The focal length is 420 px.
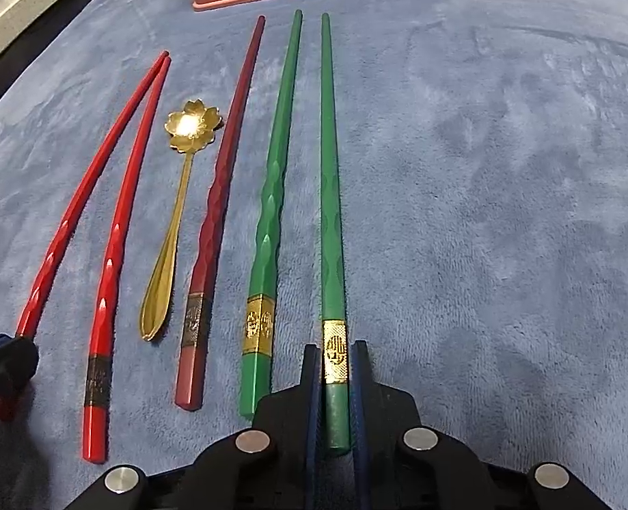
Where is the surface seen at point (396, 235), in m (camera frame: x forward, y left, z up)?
(0.145, -0.028, 0.007)

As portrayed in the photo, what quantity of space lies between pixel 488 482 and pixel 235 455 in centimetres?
4.5

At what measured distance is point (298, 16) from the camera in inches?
9.54

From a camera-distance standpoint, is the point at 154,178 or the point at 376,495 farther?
the point at 154,178

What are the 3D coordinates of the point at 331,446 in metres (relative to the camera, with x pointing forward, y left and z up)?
(0.110, -0.004, -0.053)

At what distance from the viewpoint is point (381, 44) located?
0.21 meters

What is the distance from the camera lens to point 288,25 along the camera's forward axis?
0.24 m

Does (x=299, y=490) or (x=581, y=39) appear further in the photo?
(x=581, y=39)

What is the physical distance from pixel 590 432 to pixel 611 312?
0.04 m

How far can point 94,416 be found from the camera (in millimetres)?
129

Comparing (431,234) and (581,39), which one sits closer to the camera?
(431,234)

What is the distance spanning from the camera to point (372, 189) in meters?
0.16

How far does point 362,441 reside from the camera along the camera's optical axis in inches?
3.08

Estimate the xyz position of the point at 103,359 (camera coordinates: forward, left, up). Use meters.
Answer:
(0.142, 0.079, -0.039)

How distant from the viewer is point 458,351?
119 millimetres

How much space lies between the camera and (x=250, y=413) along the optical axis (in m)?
0.12

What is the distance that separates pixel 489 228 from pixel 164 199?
13.5cm

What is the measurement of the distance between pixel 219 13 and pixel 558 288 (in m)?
0.29

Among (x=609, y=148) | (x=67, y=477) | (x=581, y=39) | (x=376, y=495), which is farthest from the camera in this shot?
(x=581, y=39)

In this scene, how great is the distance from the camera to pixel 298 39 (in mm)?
229

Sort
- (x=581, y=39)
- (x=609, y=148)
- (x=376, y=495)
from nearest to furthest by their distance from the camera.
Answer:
(x=376, y=495)
(x=609, y=148)
(x=581, y=39)

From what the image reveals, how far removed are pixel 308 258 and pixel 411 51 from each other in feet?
0.43

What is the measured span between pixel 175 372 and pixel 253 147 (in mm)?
103
